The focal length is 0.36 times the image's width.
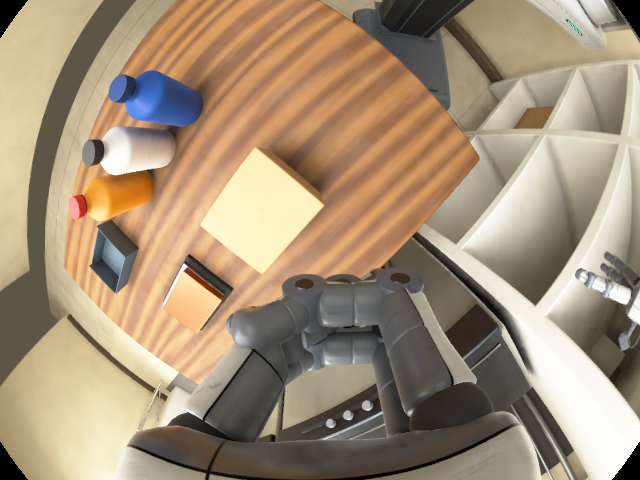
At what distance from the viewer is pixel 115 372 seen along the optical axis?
1.67m

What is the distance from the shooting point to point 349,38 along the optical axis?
0.31 m

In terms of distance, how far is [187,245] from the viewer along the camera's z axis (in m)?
0.45

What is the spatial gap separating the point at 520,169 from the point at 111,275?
1260mm

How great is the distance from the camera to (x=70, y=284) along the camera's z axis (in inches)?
55.18

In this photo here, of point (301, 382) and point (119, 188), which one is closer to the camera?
point (119, 188)

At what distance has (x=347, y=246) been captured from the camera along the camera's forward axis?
0.46 meters

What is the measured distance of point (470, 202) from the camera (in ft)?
3.11

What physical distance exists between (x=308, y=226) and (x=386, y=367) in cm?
38.3

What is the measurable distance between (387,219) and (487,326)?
302 mm

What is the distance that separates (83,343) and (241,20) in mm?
3544

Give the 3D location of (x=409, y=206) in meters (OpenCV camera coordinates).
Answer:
(0.181, -0.068, 0.434)

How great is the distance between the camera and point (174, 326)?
1.730ft

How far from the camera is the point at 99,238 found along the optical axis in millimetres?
391

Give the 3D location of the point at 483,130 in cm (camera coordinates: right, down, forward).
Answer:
(77.4, -51.9, 79.6)

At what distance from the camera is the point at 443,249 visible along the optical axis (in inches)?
24.78

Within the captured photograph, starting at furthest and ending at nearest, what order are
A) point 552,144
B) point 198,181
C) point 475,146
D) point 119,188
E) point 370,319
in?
1. point 475,146
2. point 552,144
3. point 198,181
4. point 119,188
5. point 370,319

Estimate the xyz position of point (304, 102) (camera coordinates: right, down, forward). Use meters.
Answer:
(-0.028, -0.248, 0.358)

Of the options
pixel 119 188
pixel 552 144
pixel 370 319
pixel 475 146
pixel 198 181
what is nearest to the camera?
pixel 370 319

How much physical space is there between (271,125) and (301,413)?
0.80 meters

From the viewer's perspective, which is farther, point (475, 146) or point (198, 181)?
point (475, 146)

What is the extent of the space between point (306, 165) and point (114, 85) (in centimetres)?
34.6

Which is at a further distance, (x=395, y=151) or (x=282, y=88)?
(x=395, y=151)
